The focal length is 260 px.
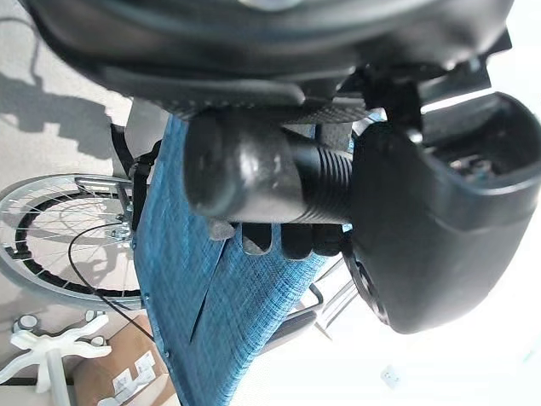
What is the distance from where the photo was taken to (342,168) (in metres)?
0.092

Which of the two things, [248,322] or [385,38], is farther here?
[248,322]

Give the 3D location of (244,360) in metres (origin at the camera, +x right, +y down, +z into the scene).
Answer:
(-0.025, 0.151, 0.244)

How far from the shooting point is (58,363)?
1.209 metres

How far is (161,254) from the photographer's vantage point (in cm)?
44.7

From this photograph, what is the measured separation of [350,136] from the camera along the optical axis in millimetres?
110

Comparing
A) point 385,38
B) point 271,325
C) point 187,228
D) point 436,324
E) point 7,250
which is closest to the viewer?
point 385,38

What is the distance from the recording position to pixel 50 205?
2.179ft

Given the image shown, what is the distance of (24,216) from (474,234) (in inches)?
32.32

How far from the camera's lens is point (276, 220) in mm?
88

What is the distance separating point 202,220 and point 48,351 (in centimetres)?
148.2

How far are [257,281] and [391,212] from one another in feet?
0.640

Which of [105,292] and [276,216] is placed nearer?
[276,216]

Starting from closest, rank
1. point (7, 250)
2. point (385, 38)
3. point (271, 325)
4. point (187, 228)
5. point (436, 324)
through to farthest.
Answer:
point (385, 38), point (436, 324), point (271, 325), point (187, 228), point (7, 250)

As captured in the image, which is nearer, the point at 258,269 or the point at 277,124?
the point at 277,124

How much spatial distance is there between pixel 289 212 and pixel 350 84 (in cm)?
4.2

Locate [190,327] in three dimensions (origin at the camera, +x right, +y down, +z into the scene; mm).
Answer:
(-105, 164, 341)

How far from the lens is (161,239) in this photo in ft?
1.479

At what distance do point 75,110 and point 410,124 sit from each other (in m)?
0.974

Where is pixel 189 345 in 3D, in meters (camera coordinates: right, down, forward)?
(-0.107, 0.189, 0.340)

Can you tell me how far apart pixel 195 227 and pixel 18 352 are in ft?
5.235

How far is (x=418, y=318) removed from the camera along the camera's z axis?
0.229 ft

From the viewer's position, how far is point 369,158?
0.213 ft
